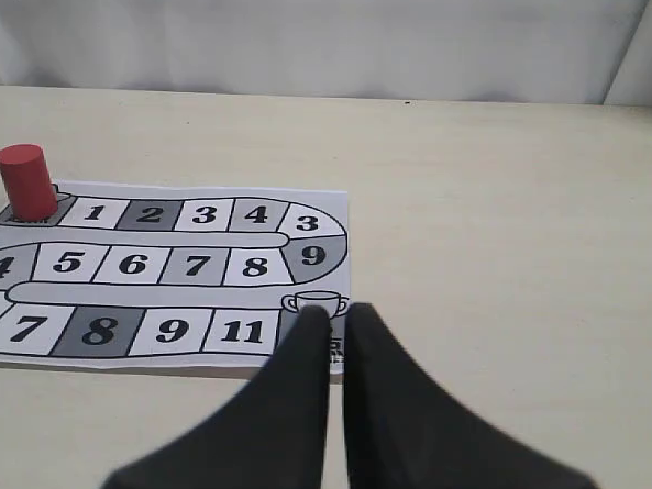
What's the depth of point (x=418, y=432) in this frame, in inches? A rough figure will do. 3 in.
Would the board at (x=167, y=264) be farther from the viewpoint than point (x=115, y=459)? Yes.
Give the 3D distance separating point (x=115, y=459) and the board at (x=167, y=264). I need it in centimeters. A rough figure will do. 16 cm.
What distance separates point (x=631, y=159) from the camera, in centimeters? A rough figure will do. 60 cm.
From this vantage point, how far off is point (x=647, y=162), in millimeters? 598 mm.
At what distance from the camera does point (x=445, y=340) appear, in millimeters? 370 mm.
